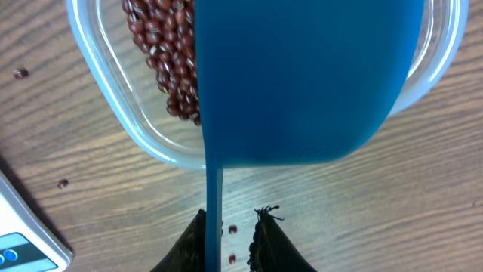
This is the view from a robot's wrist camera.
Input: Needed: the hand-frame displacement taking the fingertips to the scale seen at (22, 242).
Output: 0.19 m to the left, then 0.10 m down, then 0.08 m forward
